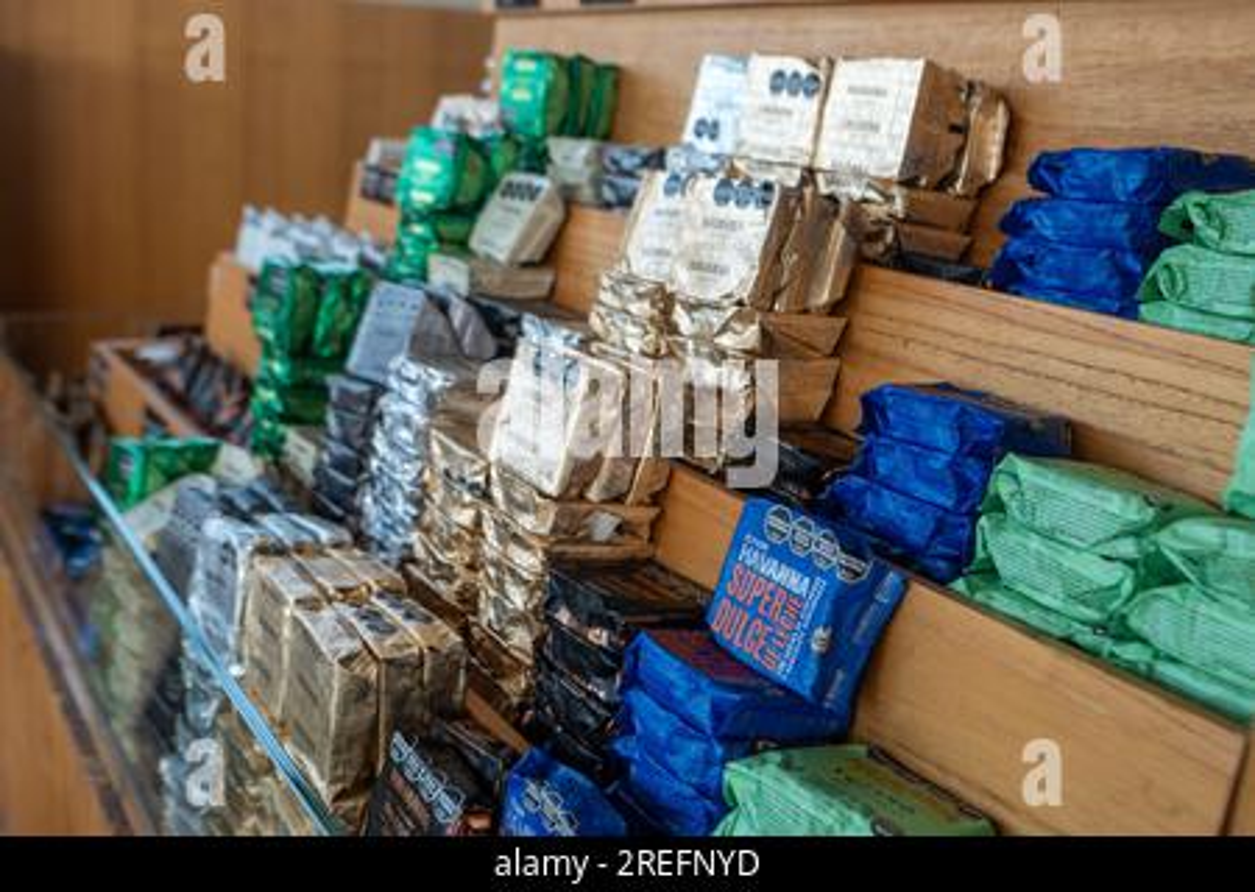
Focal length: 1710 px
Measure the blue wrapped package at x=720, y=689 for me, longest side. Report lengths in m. 0.067 meters
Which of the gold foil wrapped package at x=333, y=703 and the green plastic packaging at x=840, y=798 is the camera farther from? the gold foil wrapped package
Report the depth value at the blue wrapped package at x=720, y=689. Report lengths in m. 0.512 meters
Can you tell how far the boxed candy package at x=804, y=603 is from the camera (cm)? 52.2 centimeters
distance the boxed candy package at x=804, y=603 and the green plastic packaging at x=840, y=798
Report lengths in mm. 66 millimeters
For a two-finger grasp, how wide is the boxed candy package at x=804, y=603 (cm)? 6.7 centimeters
